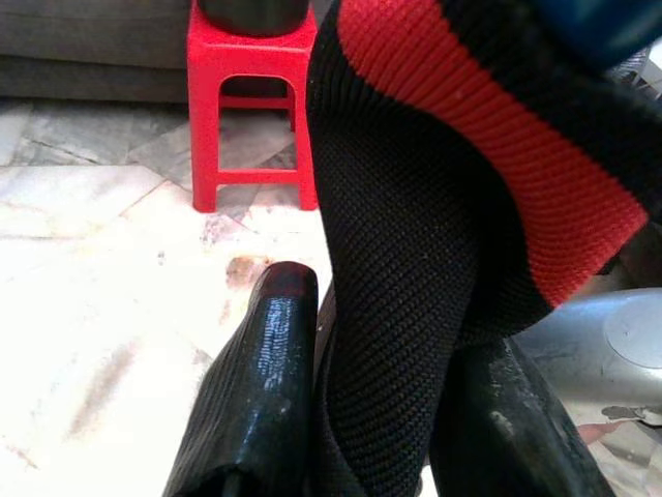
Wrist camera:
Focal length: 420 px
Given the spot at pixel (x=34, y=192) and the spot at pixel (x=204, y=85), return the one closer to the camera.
It looks like the spot at pixel (x=204, y=85) is nearer.
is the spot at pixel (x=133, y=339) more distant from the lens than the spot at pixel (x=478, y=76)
Yes
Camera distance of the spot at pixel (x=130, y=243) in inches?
The spot at pixel (x=130, y=243) sits about 39.3 inches away.
